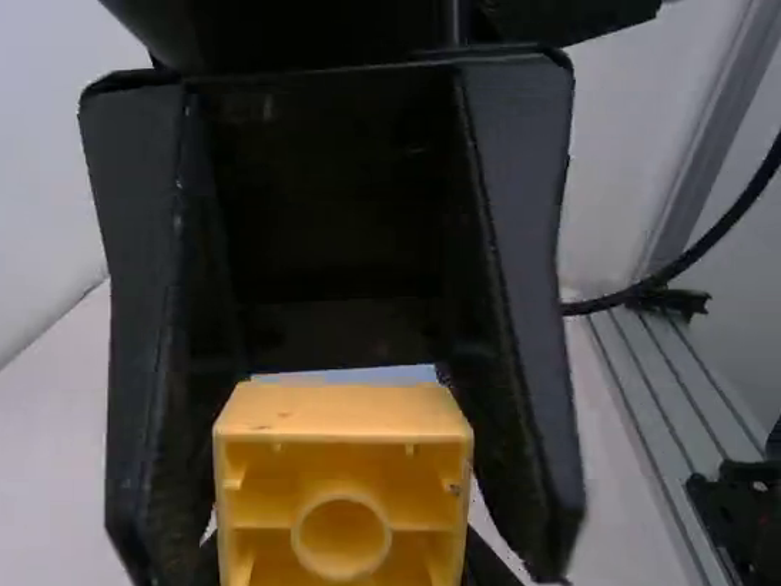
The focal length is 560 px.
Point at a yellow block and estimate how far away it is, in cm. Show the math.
Pixel: (342, 478)
Edges: (220, 533), (463, 533)
Size in the image = 463 - 220 = 243 px
Real size ~ 2.9 cm
Distance = focal length * real size / size in the image = 560 * 2.9 / 243 = 6.7 cm
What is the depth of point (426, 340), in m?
0.132
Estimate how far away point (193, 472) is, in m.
0.076
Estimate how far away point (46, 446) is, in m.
0.506
